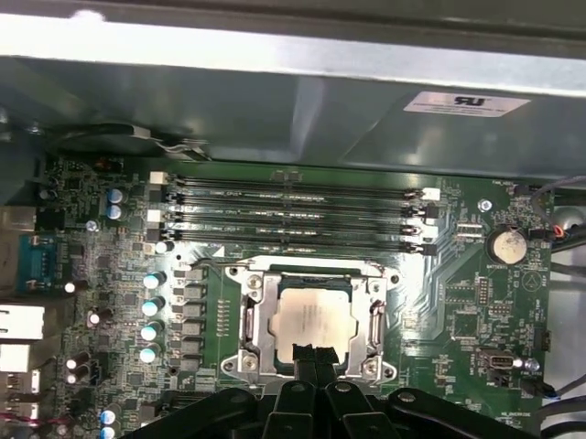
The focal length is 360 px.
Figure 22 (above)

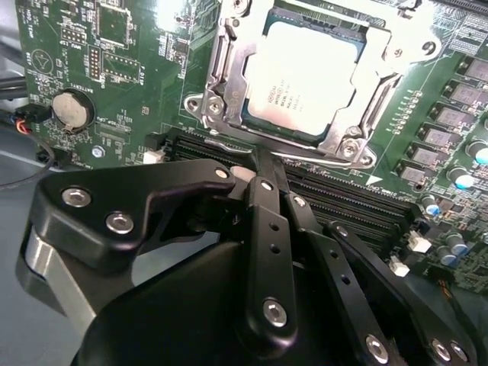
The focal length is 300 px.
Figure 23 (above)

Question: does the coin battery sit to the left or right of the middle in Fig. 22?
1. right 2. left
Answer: 1

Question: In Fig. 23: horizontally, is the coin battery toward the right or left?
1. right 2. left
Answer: 2

